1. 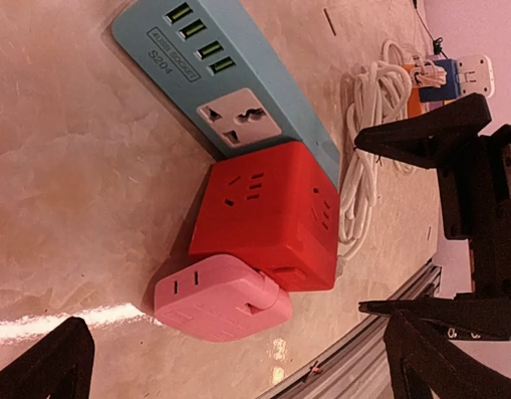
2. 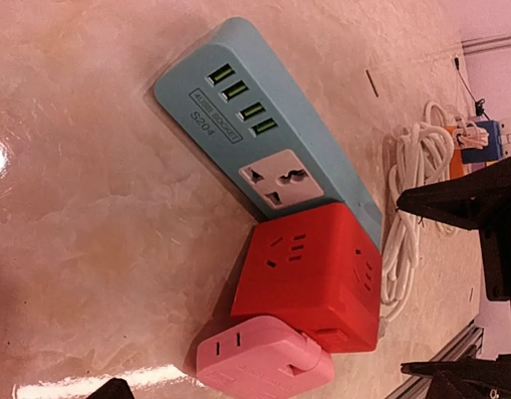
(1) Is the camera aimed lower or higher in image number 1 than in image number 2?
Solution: lower
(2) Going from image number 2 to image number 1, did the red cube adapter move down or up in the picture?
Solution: up
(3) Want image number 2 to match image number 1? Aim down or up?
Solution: down
